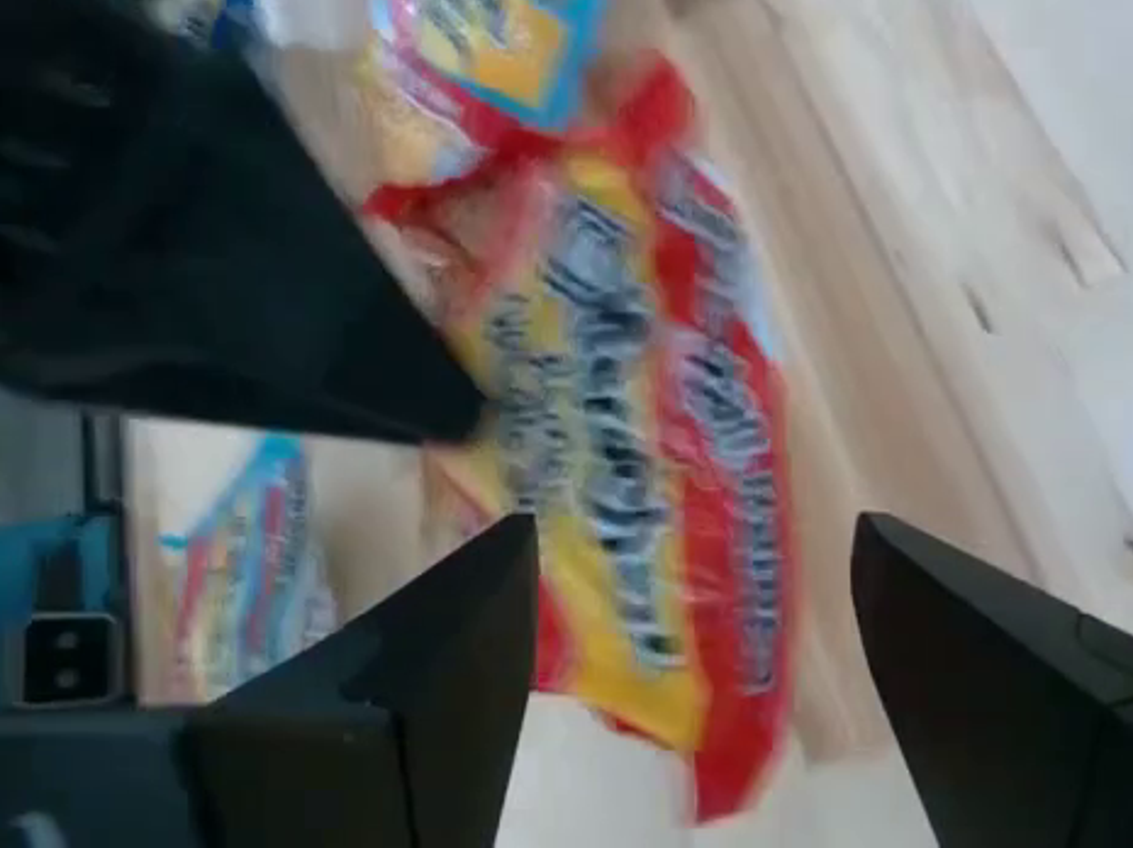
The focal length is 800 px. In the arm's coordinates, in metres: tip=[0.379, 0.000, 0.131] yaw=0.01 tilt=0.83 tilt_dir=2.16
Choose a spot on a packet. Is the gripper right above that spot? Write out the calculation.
Packet: pixel (257, 600)
Spot straight below the gripper: (784, 574)
Error right in the image: about -0.219 m
Error up in the image: about 0.007 m (measured parallel to the ground, though from here the point appears below the landing spot)
Image right, in the arm's axes = (cos(yaw), sin(yaw)) = (cos(0.01), sin(0.01)) = (1.000, 0.010)
Image up, in the arm's axes = (-sin(yaw), cos(yaw)) = (-0.010, 1.000)
Move = error right * image right + error up * image up = -0.219 * (1.000, 0.010) + 0.007 * (-0.010, 1.000) = (-0.219, 0.005) m
Target = tip + move = (0.379, 0.000) + (-0.219, 0.005) = (0.160, 0.005) m
Length of the move = sqrt((-0.219)^2 + 0.005^2) = 0.219 m
Lined up (within 0.02 m)? 0.219 >= 0.02, so no
